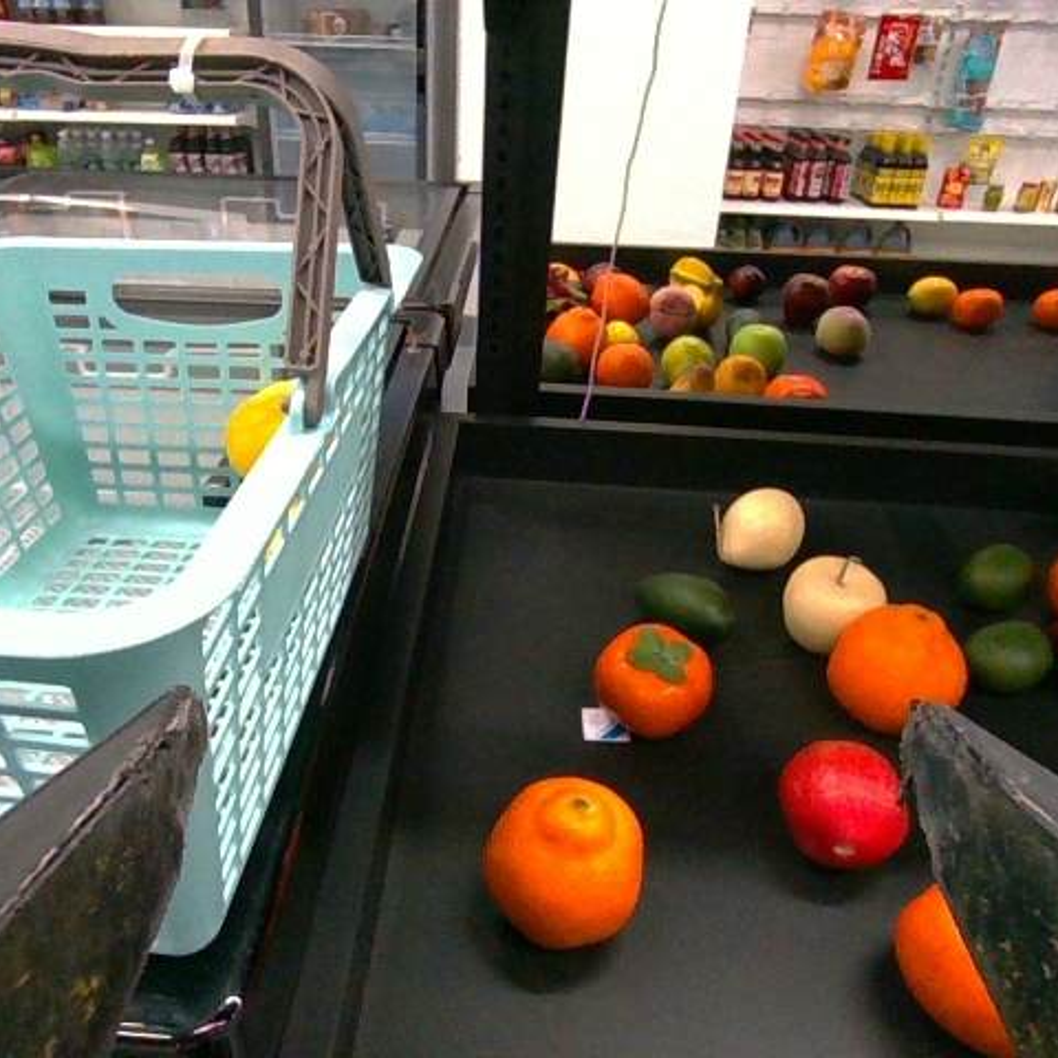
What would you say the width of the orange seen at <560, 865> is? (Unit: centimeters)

8.9 cm

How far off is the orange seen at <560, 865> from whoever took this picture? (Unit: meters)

0.473 m

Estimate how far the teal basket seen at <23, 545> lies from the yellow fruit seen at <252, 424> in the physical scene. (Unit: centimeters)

17.6 cm

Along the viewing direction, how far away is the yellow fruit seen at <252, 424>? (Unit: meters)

0.502 m

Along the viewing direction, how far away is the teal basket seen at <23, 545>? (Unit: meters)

0.547 m

